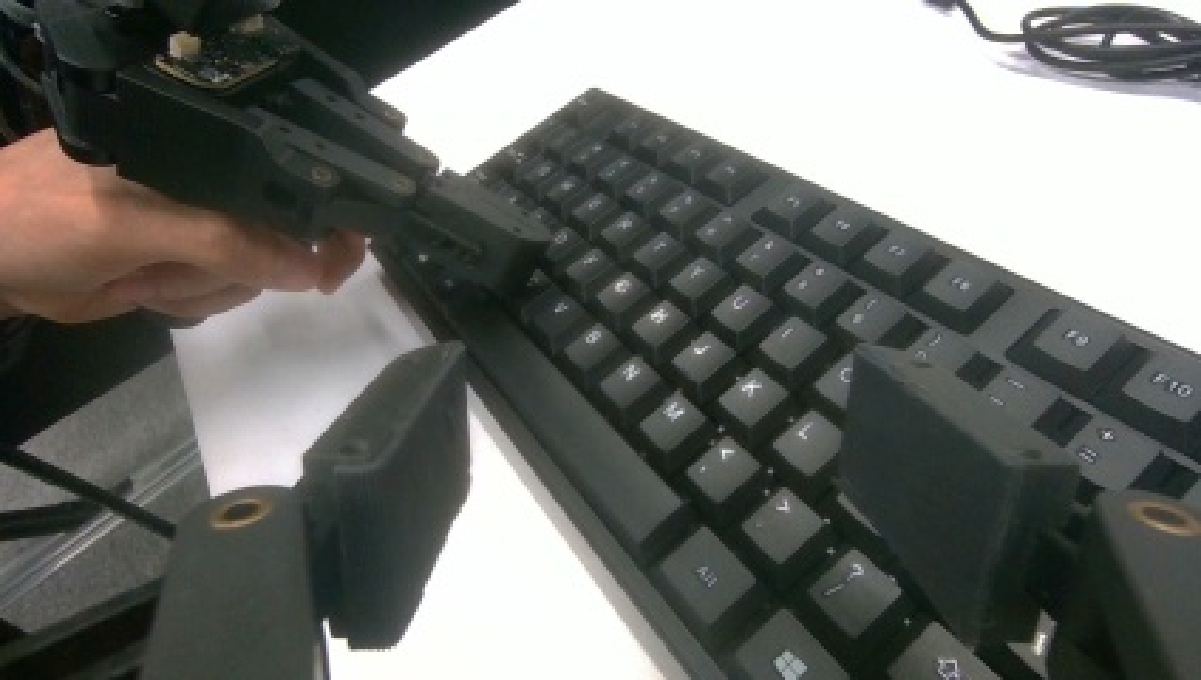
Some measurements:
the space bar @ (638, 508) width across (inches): 0.7
